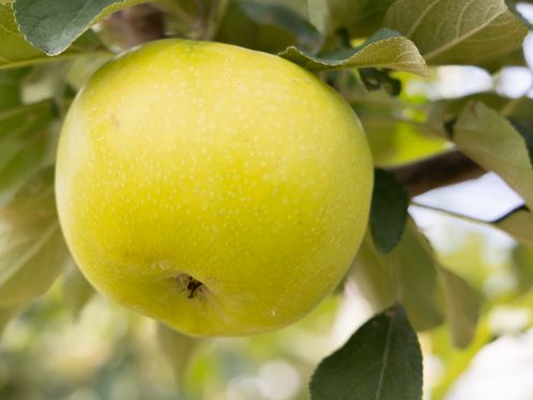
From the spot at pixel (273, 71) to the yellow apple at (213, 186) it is 0.036 m.
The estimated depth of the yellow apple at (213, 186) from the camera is 0.343 m.
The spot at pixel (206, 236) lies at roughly 0.346 m from the camera.
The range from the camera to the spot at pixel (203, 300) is 0.378 m.
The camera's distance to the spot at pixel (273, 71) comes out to 0.360 m.
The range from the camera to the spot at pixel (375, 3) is 0.406 m.
